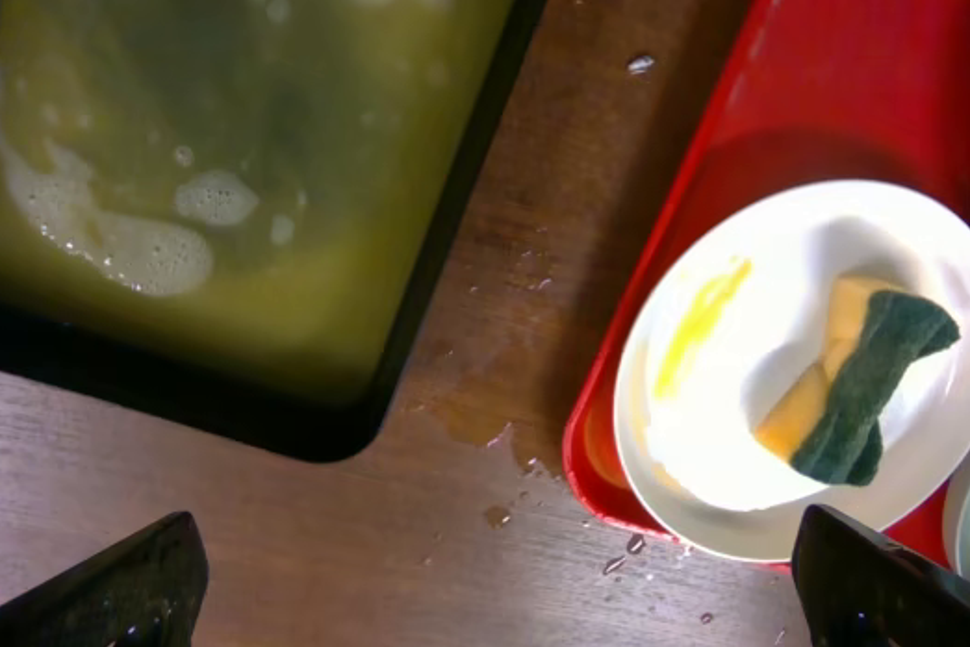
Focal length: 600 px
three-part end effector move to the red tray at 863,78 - 152 mm right, 57 mm up, 204 mm forward
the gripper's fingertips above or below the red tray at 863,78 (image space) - below
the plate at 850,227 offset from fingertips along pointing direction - 194 mm
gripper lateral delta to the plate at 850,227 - 157 mm right
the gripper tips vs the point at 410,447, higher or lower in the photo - lower
